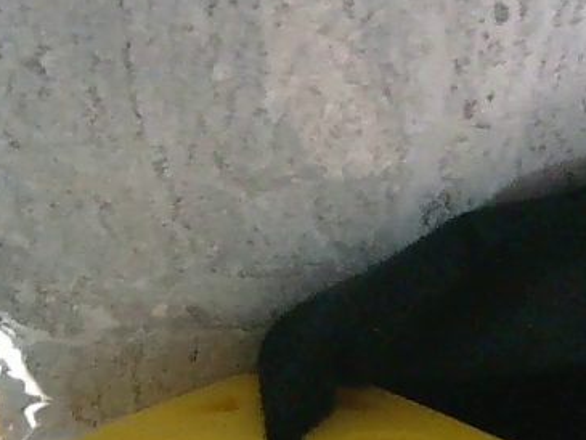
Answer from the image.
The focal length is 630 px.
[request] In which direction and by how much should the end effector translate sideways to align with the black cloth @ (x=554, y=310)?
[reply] 37 mm right
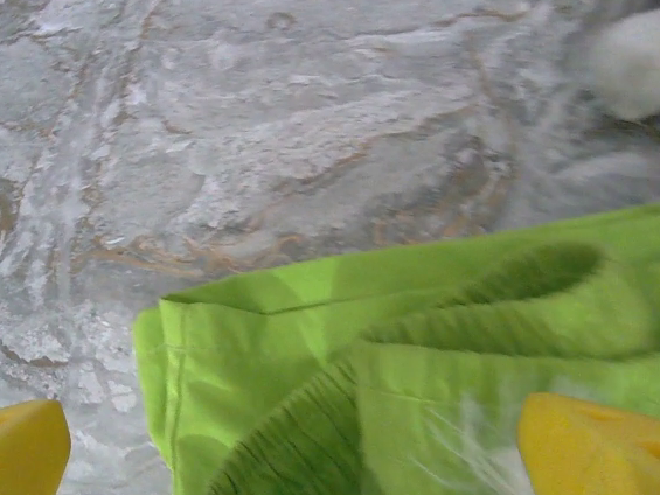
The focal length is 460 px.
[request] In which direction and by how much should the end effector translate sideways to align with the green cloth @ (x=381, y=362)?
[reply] 27 mm right
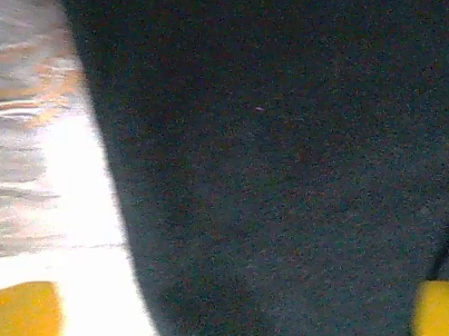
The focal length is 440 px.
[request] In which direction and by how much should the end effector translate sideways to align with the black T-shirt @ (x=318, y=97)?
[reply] 17 mm right
